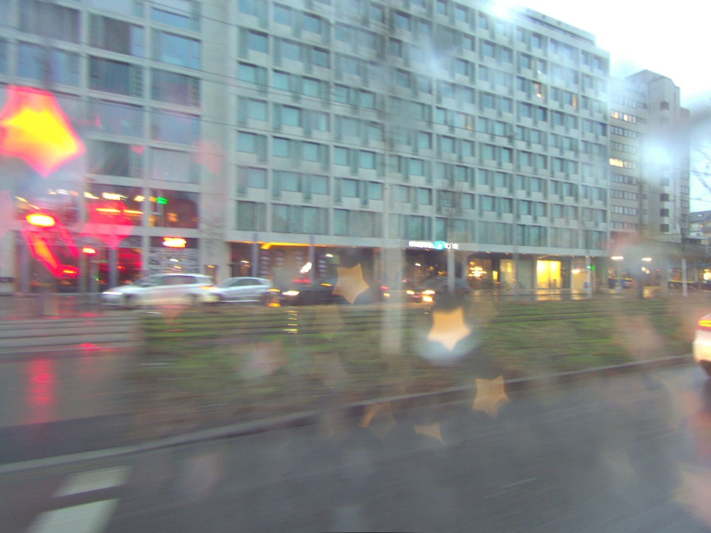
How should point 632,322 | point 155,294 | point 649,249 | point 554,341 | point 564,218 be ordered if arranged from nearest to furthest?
point 554,341 → point 632,322 → point 155,294 → point 564,218 → point 649,249

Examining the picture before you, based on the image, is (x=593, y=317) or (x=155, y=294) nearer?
(x=593, y=317)

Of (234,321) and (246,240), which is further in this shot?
(246,240)

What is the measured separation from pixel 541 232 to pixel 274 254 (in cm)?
3579

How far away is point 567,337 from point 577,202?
53090mm

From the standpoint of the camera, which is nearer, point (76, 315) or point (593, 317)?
point (593, 317)

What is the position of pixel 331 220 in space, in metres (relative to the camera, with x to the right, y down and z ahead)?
(-2.20, -4.01, 40.36)

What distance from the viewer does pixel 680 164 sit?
37.3 feet

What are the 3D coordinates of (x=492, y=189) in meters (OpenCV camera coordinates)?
(15.56, -8.41, 49.12)

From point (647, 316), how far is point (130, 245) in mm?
34834

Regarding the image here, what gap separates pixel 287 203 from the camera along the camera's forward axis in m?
38.9

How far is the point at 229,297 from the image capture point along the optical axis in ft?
81.6

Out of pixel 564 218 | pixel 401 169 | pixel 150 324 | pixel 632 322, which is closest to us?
pixel 401 169

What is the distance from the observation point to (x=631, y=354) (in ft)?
23.1

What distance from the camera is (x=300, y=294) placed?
63.9 ft

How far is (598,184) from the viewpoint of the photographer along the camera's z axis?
58.2m

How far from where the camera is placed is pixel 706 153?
1076cm

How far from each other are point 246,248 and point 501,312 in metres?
29.1

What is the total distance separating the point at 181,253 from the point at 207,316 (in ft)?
86.7

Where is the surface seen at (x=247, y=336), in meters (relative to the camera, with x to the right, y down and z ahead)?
(-2.08, 1.30, 8.51)

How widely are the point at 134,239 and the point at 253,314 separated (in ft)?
86.7

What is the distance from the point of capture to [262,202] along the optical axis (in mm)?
37682

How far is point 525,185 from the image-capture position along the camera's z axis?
5145cm
